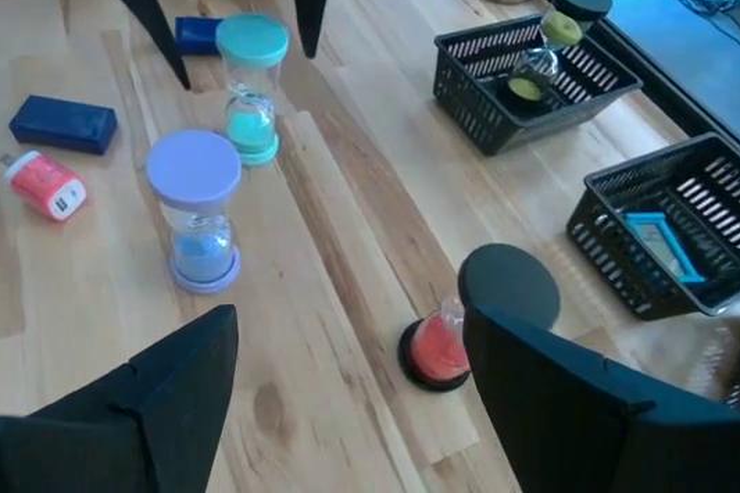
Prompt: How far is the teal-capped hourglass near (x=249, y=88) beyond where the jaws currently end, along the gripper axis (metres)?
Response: Roughly 0.219 metres ahead of the tips.

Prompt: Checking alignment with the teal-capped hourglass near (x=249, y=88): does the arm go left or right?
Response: Left, that's it.

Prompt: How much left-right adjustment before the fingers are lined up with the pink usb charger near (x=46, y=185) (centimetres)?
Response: Probably 18.0 centimetres to the left.

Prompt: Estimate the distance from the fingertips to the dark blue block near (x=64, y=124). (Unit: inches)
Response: 11.9 inches, roughly.

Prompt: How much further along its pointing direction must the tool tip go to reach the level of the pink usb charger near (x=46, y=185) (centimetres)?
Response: Looks like 17.6 centimetres.

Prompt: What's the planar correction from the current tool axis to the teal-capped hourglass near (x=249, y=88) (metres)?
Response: You'd move 0.057 metres to the left and 0.047 metres up.

